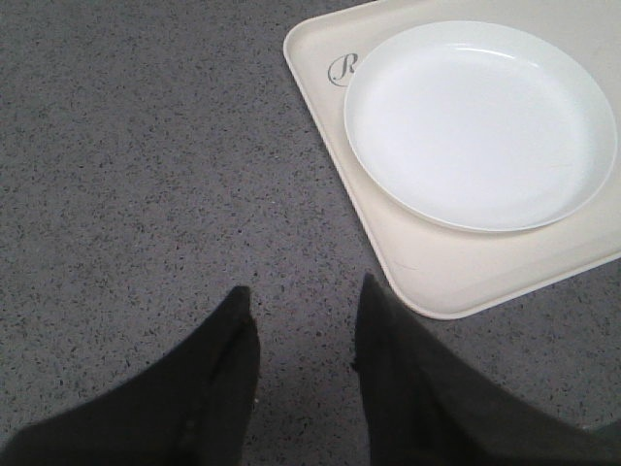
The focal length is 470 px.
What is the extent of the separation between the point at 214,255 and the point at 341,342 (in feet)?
0.318

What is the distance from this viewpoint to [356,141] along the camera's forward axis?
1.119ft

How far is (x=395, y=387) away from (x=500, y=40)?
358 mm

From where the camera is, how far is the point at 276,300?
292 millimetres

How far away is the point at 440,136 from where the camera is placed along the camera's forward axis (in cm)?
34.6

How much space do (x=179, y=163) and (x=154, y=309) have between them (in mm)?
107

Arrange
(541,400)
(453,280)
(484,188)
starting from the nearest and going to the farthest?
(541,400)
(453,280)
(484,188)

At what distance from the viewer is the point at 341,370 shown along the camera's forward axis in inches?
10.68

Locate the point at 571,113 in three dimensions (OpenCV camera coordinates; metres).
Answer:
(0.190, -0.072, 0.350)

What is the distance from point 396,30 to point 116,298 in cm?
30.0

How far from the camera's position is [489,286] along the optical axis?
0.292 m

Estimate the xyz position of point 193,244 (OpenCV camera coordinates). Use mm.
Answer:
(-77, 21, 311)

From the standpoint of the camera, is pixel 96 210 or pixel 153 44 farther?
pixel 153 44

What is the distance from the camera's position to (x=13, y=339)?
284 mm

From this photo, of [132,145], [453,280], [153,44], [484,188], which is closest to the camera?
[453,280]

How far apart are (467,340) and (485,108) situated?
177mm

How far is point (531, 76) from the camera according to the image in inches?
14.55

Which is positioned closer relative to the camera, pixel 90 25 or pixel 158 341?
pixel 158 341

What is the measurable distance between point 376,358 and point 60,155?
32.0 cm

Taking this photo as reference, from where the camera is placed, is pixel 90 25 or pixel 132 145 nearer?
pixel 132 145

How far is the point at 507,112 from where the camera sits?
355 millimetres

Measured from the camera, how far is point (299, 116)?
362 mm

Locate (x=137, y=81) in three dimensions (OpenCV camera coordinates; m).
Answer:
(-0.139, -0.104, 0.383)
